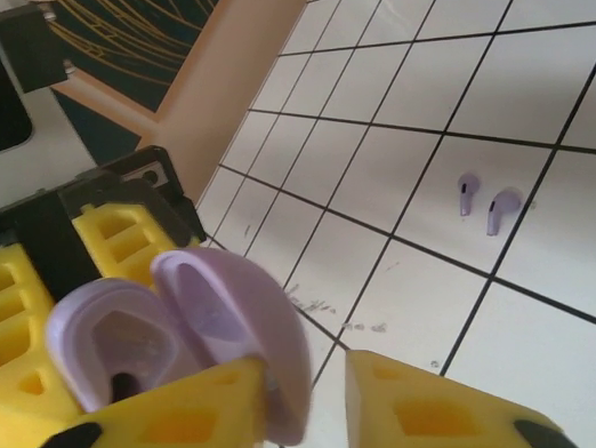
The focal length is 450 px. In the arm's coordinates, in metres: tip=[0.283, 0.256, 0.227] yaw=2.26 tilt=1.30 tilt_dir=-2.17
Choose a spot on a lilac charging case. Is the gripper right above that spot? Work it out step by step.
Lilac charging case: pixel (231, 310)
Spot straight below the gripper: (305, 375)
Error right in the image ≈ 0.000 m
Error up in the image ≈ 0.008 m
Image right, in the arm's axes = (cos(yaw), sin(yaw)) = (cos(2.26), sin(2.26)) = (-0.636, 0.772)
Image up, in the arm's axes = (-sin(yaw), cos(yaw)) = (-0.772, -0.636)
Move = error right · image right + error up · image up = 0.000 · (-0.636, 0.772) + 0.008 · (-0.772, -0.636) = (-0.006, -0.005) m
Goal = tip + move = (0.283, 0.256) + (-0.006, -0.005) = (0.277, 0.251) m
Length of the move = √((-0.006)² + (-0.005)²) = 0.008 m
Lined up (within 0.02 m)? 0.008 < 0.02, so yes
